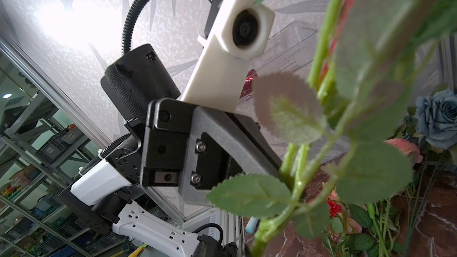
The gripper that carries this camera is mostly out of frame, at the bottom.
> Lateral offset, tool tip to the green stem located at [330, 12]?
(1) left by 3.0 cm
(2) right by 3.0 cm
2
